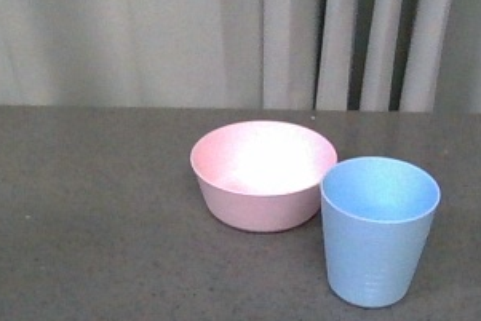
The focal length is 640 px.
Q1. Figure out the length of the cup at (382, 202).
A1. I'd put the cup at (382, 202) at 10.3 cm.

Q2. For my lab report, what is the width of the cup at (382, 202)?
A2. About 6.5 cm across.

